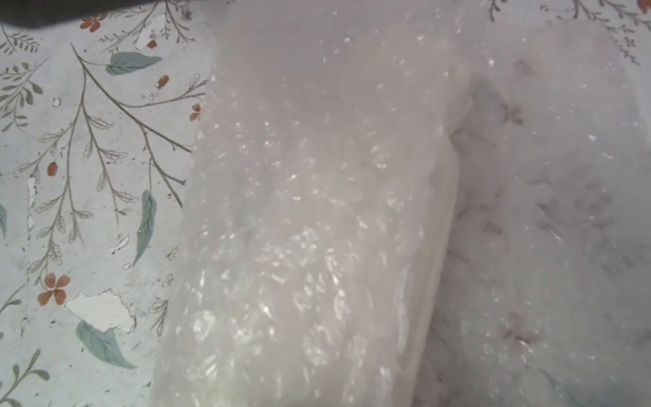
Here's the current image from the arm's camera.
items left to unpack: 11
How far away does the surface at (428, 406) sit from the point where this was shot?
16 cm
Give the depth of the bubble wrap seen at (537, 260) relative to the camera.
18 cm
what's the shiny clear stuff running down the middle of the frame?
bubble wrap
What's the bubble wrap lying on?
The bubble wrap is on a white surface with a floral print.
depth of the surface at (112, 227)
19 cm
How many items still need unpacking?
There are 11 items left to unpack.
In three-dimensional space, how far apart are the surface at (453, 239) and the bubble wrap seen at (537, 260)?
3 cm
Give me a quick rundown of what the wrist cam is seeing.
A pale item wrapped in clear bubble wrap is lying on a white surface printed with branches, teal leaves and orange-red flowers. The wrap spreads out to the right, and the print shows through it. The printed surface is worn, with some white patches on the left, and there's a dark blurry edge at the top left.
